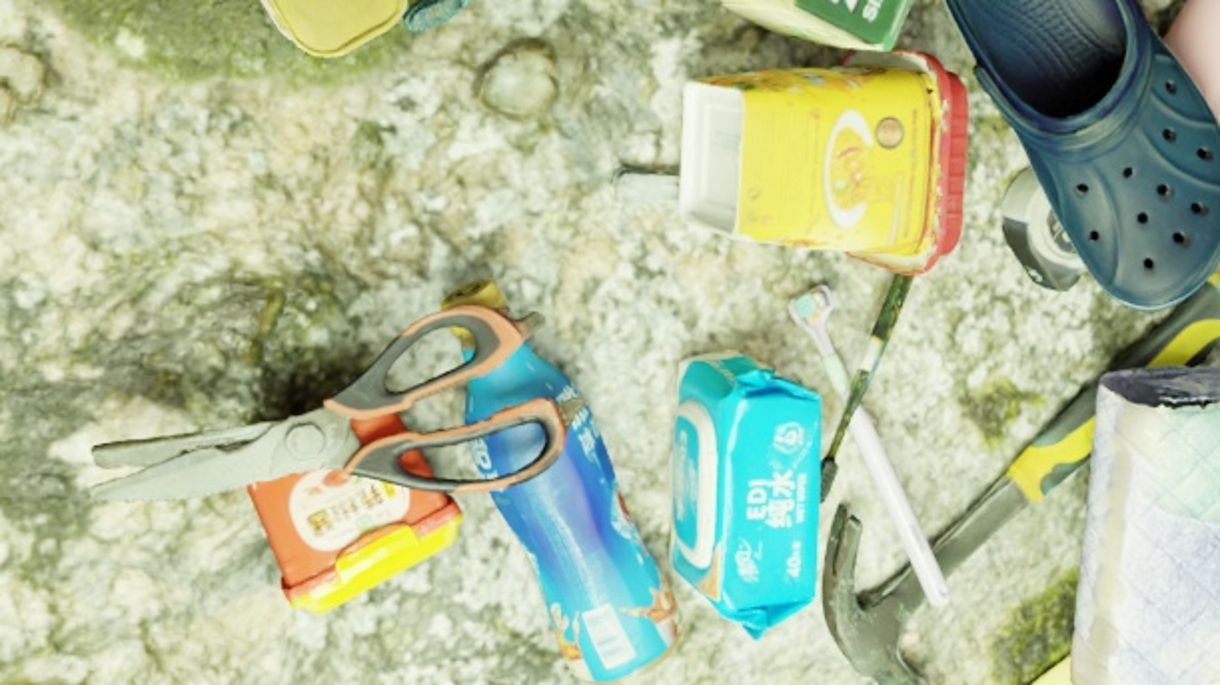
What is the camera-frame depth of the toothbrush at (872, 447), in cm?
101.2
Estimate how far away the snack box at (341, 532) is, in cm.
89.9
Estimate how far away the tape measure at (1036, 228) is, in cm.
106.1
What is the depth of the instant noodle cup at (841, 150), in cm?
94.8
